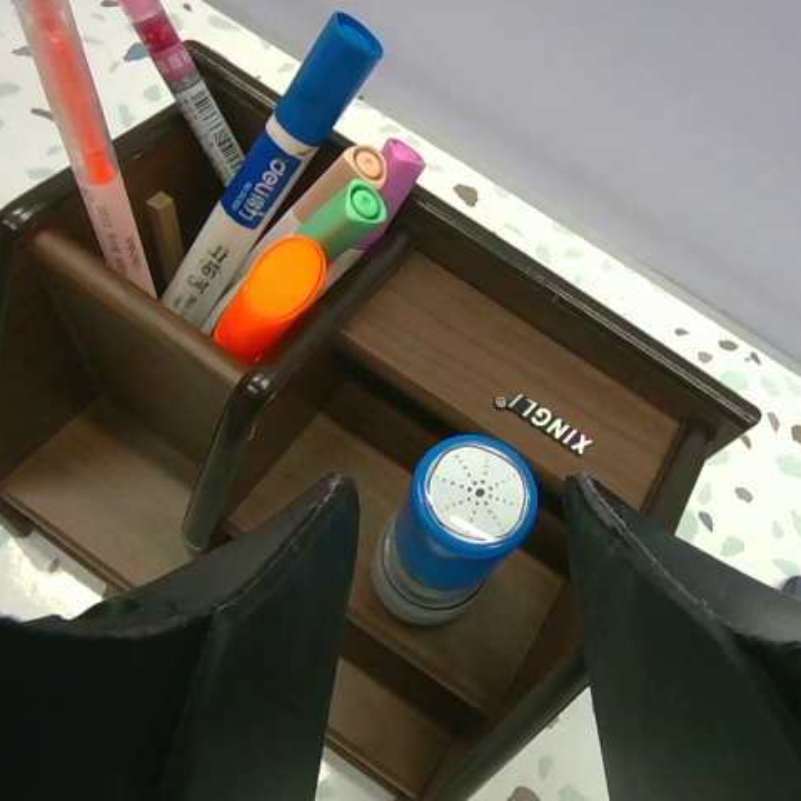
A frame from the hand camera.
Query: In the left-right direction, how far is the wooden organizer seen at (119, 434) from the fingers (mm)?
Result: Left: 120 millimeters
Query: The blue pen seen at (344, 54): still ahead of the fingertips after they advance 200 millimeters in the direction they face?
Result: No
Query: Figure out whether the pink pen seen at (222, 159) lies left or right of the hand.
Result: Left
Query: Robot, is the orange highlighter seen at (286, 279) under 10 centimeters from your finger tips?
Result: Yes
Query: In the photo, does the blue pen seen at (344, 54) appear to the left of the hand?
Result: Yes
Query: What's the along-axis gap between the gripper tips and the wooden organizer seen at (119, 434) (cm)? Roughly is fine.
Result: 6 centimeters
